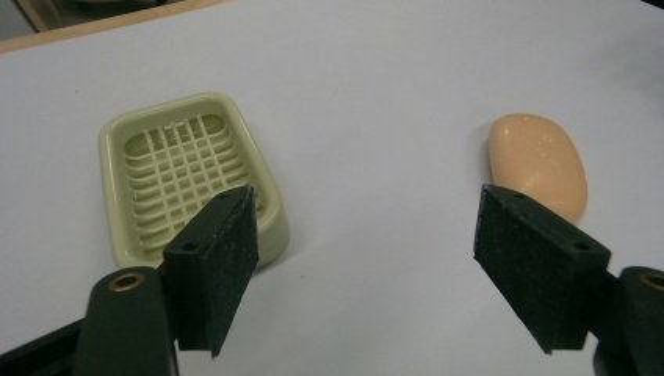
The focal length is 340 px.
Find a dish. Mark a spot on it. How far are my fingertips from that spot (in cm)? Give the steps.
Where the fingertips would meet: at (361, 210), depth ≈ 11.4 cm
Dish: at (188, 180), depth ≈ 20.7 cm
Forward = object depth − fingertip depth = 20.7 − 11.4 = 9.3 cm
Right of the fingertips ≈ -9.7 cm
Down from the fingertips ≈ -1.2 cm
Distance = √(forward² + right² + down²) = √(9.3² + (-9.7)² + (-1.2)²) = 13.5 cm
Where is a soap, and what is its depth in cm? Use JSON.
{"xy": [539, 162], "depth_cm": 21.2}
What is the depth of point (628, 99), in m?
0.294
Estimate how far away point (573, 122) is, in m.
0.273
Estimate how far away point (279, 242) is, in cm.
18.7
